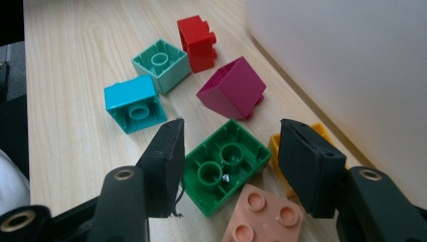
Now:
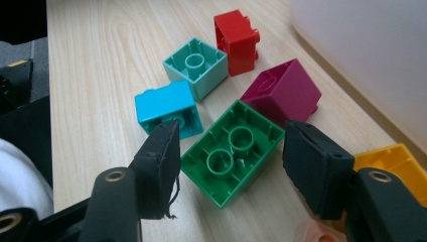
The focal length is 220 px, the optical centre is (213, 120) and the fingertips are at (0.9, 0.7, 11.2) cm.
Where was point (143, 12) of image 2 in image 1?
[118, 16]
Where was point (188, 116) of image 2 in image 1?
[153, 106]
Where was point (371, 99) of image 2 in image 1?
[305, 90]
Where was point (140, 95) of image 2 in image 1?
[109, 87]
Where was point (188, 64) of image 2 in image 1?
[154, 61]
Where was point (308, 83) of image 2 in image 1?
[254, 76]
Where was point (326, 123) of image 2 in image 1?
[272, 111]
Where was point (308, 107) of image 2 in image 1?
[255, 97]
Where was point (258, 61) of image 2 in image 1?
[217, 59]
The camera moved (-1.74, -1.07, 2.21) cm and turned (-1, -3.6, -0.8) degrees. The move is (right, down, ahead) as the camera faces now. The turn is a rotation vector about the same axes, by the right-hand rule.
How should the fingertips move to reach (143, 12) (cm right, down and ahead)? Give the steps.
In image 1: (118, 16)
Lens distortion: small
Corrected for the turn = (118, 16) rotated by (1, 3.6, 0.8) degrees = (135, 13)
Disparity in x = 135 - 143 = -8 px, too small to triangulate
Depth ≈ 22.0 cm
Right of the camera = (x - centre x) * depth / focal length = (143 - 213) * 22.0 / 220 = -7.0 cm
Down from the camera = (y - centre y) * depth / focal length = (12 - 120) * 22.0 / 220 = -10.8 cm
From the fingertips = (right, down, depth) - fingertips = (-7.0, -10.8, 22.0) - (0.9, 0.7, 11.2) = (-7.9, -11.5, 10.8) cm
Would closing now pinch that exact spot? no
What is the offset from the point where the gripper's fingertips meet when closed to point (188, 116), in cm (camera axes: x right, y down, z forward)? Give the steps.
In image 1: (153, 106)
Lens distortion: small
Corrected for the turn = (153, 106) rotated by (1, 3.6, 0.8) degrees = (168, 102)
Disparity in x = 168 - 188 = -20 px
Pixels from centre = 168 - 213 = -45 px
Depth = (focal length * move right - pixels from centre * move ahead) / disparity = (220 * (-1.74) - (-45) * 2.21) / (-20) = (-382.8 - (-99.45)) / (-20) = -283.35 / (-20) = 14.2 cm
Right of the camera = (x - centre x) * depth / focal length = (188 - 213) * 14.2 / 220 = -1.6 cm
Down from the camera = (y - centre y) * depth / focal length = (116 - 120) * 14.2 / 220 = -0.3 cm
From the fingertips = (right, down, depth) - fingertips = (-1.6, -0.3, 14.2) - (0.9, 0.7, 11.2) = (-2.5, -1.0, 3.0) cm
Would closing now pinch that exact spot? no
